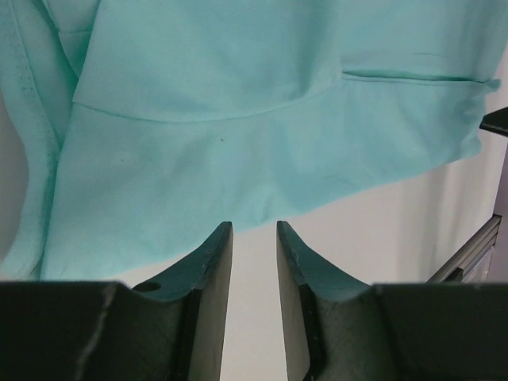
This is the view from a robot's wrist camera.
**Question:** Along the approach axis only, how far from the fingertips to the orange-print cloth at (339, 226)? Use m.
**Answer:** No orange-print cloth in view, so I can't say.

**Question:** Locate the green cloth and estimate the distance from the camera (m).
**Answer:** (238, 119), 0.208m

